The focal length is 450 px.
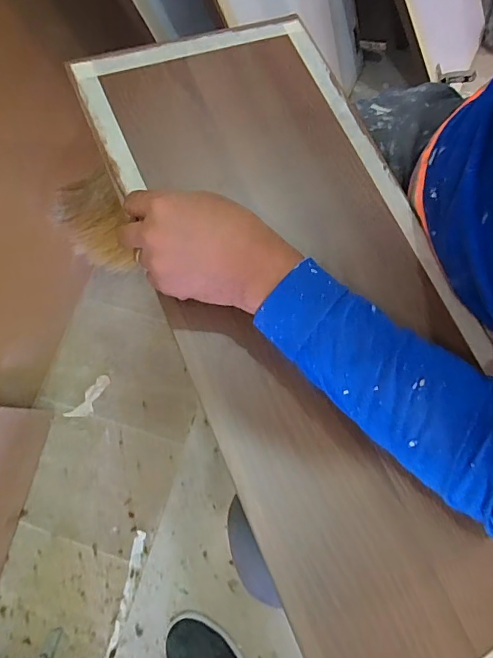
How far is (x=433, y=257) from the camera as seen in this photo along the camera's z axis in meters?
0.415

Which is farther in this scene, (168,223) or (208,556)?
(208,556)

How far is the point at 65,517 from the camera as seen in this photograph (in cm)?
87.2

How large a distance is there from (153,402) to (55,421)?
0.182 meters

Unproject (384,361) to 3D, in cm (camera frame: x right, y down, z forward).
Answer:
(10.1, 2.0, 32.0)

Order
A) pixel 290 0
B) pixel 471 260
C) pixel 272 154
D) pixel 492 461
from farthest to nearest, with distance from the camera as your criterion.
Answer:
1. pixel 290 0
2. pixel 272 154
3. pixel 471 260
4. pixel 492 461

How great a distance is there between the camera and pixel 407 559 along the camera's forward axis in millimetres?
364

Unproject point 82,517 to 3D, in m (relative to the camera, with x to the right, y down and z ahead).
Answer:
(-0.279, 0.316, 0.870)

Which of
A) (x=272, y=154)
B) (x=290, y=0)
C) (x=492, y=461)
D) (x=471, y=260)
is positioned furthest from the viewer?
(x=290, y=0)

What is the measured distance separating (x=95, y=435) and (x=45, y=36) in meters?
0.668

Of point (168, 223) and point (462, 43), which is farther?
point (462, 43)

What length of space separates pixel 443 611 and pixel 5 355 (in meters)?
0.711

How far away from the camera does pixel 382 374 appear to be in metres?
0.320

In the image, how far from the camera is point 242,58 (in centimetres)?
46.5

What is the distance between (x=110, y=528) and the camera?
862mm

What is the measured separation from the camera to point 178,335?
39.1 cm

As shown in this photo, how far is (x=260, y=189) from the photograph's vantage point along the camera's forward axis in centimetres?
42.5

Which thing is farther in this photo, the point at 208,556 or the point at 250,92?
the point at 208,556

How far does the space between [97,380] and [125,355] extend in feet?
0.218

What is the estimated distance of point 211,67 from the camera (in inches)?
18.04

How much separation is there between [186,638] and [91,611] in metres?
0.173

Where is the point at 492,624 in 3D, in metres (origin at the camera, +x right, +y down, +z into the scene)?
(0.193, 0.224, 0.363)

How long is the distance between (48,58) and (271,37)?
0.408 m
